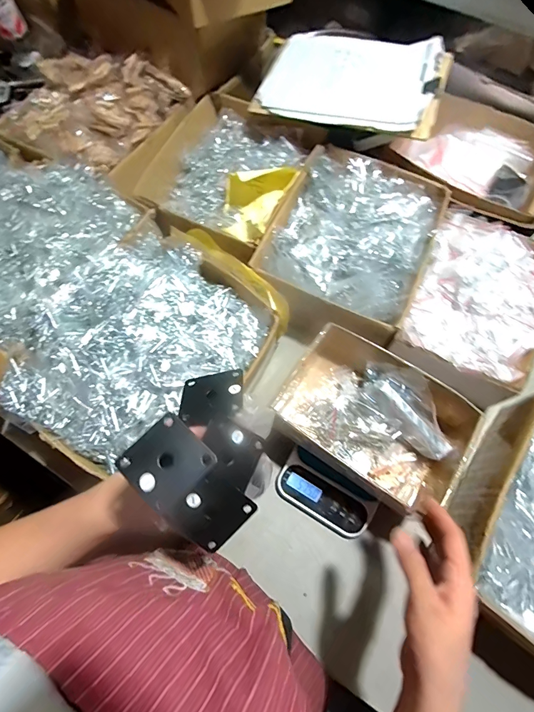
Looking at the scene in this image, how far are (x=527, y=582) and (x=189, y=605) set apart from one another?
408 millimetres

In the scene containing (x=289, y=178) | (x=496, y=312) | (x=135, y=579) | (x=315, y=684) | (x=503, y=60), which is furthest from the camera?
(x=503, y=60)

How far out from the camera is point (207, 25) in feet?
2.02

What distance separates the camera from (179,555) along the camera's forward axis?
0.35m

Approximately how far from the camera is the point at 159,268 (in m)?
0.58

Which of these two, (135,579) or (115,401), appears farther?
(115,401)

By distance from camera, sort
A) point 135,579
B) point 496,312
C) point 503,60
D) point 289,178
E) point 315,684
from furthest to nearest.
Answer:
1. point 503,60
2. point 289,178
3. point 496,312
4. point 315,684
5. point 135,579

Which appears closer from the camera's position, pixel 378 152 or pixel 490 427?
pixel 490 427

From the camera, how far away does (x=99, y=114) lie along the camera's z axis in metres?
0.67

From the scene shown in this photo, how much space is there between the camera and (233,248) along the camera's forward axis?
1.957ft

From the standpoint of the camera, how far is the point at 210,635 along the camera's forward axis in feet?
0.85

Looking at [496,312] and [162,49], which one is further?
[162,49]

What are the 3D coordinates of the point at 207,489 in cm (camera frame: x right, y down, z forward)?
(-4.6, 10.4, 28.4)

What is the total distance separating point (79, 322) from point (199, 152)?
43.3 cm

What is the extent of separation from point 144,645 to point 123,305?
1.230ft

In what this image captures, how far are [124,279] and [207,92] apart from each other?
478mm

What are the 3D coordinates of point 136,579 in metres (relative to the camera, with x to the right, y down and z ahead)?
(-0.106, 0.180, 0.295)

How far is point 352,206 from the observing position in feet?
2.11

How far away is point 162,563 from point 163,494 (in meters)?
0.12

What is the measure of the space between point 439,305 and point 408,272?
73 mm

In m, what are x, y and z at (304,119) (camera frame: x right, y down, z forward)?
(0.067, -0.419, 0.648)

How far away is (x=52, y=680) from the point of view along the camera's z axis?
194mm

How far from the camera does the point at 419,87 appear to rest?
0.64 meters
